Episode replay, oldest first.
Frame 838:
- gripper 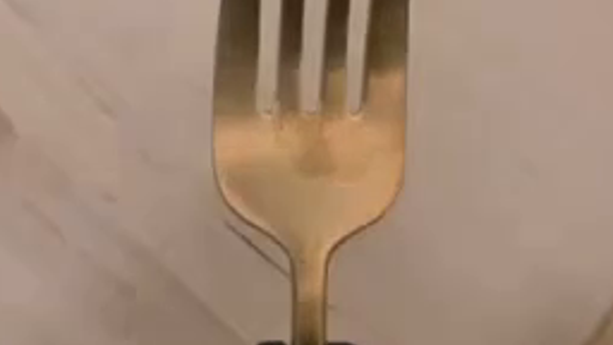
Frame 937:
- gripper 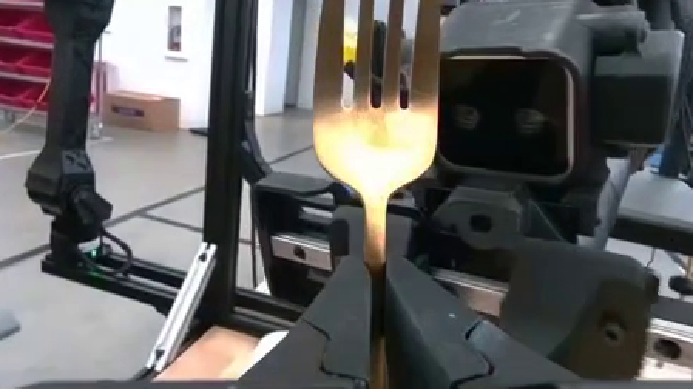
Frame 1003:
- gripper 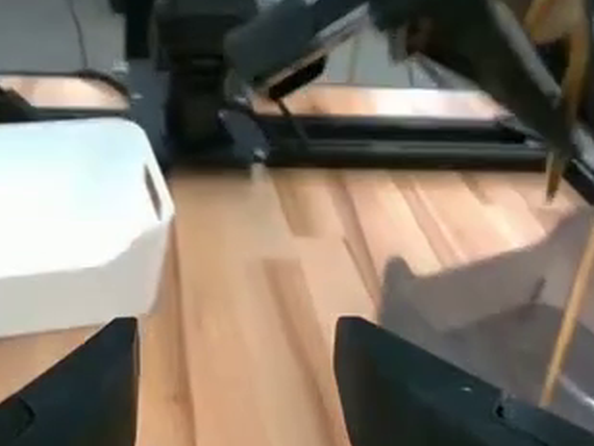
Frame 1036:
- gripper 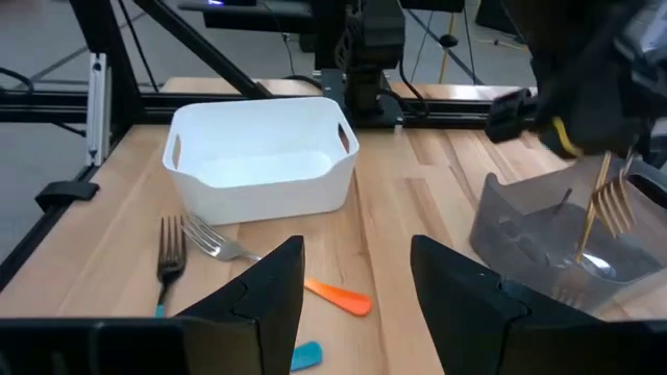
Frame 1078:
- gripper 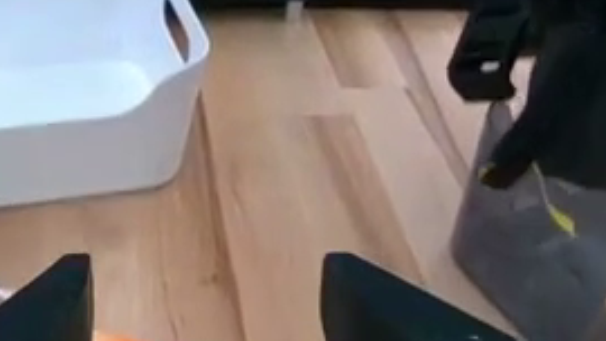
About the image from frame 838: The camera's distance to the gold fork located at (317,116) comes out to 11 cm.
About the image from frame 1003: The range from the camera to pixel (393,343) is 10 cm.
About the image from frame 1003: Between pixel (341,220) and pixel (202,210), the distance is 12 cm.
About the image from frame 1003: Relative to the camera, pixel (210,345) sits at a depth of 40 cm.
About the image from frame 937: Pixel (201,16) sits 486 cm from the camera.
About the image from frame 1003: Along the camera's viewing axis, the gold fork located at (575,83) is 23 cm out.
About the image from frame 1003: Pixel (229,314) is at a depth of 42 cm.
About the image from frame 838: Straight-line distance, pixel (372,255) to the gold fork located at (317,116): 4 cm.
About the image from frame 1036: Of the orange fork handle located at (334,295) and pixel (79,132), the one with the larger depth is pixel (79,132).
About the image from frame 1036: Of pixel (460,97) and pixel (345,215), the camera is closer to pixel (345,215).
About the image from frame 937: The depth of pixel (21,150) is 399 cm.
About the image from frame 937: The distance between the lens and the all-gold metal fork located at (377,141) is 11 cm.
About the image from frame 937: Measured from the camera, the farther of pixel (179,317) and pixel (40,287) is pixel (40,287).
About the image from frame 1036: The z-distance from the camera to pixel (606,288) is 25 cm.
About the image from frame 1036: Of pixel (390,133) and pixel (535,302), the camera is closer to pixel (535,302).
